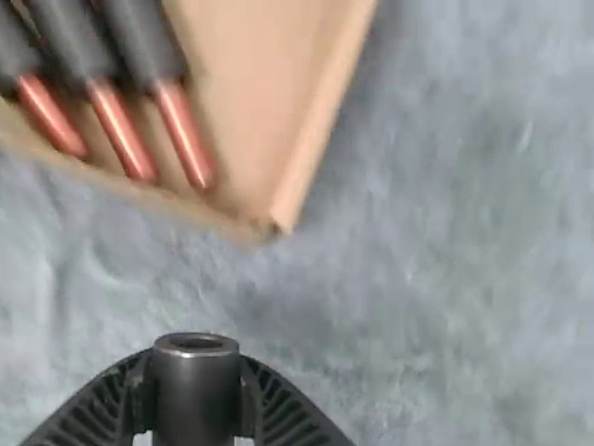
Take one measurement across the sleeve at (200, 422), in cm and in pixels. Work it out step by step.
Physical size ~ 2.1 cm
Opposite edges: (145, 420), (241, 425)
Apparent size = sqrt((241 - 145)**2 + (425 - 420)**2) = 96 px
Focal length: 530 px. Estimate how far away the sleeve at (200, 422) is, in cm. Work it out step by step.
Depth = focal length * physical size / apparent size = 530 * 2.1 / 96 = 11.6 cm
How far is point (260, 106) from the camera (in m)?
0.16
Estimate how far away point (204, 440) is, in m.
0.11
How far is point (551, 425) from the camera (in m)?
0.16
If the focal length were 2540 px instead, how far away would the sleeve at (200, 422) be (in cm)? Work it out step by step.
Depth = focal length * physical size / apparent size = 2540 * 2.1 / 96 = 55.6 cm
